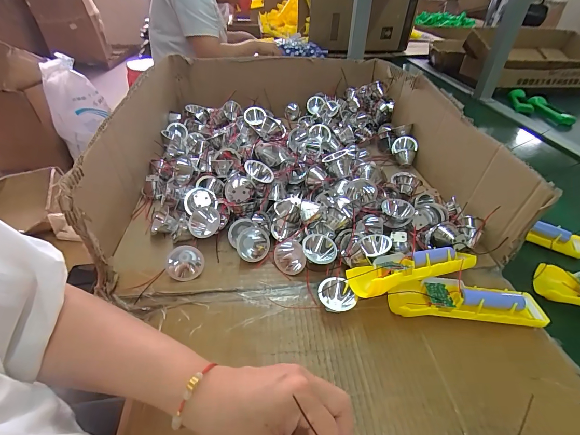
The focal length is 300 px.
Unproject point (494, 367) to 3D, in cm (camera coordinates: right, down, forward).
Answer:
(19.9, 14.6, 29.2)

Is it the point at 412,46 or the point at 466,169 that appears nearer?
the point at 466,169

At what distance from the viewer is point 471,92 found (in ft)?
2.66

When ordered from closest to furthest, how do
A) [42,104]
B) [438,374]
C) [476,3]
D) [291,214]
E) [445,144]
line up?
[438,374]
[291,214]
[445,144]
[42,104]
[476,3]

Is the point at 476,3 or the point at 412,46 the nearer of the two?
the point at 412,46

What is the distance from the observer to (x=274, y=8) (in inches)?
52.57

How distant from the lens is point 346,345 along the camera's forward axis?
12.43 inches

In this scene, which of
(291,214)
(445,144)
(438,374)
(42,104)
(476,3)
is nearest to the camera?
(438,374)

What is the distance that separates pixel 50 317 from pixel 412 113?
0.59 meters

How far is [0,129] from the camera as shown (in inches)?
43.48

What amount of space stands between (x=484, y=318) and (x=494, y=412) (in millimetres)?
85

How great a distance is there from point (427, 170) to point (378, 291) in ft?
1.01

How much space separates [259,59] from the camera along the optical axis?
2.124 ft

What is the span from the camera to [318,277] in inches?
14.81

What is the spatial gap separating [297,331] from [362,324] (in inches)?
2.88

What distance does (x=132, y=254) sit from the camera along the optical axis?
0.38m

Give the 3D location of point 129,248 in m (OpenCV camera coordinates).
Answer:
(-0.210, 0.040, 0.392)

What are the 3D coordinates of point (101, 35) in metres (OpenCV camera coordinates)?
(-1.113, -1.073, 1.765)

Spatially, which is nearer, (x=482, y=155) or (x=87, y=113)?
(x=482, y=155)

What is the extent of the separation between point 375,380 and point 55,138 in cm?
149.3

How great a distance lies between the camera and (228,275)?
372mm

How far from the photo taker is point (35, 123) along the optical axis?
1.15 metres

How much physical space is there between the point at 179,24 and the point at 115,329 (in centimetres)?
79.6
